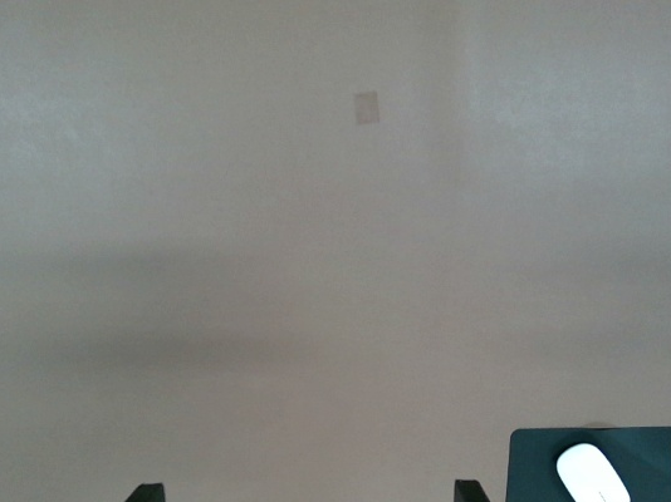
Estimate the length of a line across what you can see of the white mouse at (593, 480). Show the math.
Actual size ≈ 5.8 cm
Edges: (571, 496), (612, 468)
Size in pixels = √((612 - 571)² + (496 - 468)²) = 50 px
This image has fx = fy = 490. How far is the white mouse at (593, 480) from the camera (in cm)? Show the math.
Distance = focal length · actual size / size in pixels = 490 · 5.8 / 50 = 56.8 cm
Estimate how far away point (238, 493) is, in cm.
58.9
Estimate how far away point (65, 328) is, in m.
0.536
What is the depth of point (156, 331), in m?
0.538
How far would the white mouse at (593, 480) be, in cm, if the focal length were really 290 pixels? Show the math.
Distance = focal length · actual size / size in pixels = 290 · 5.8 / 50 = 33.6 cm
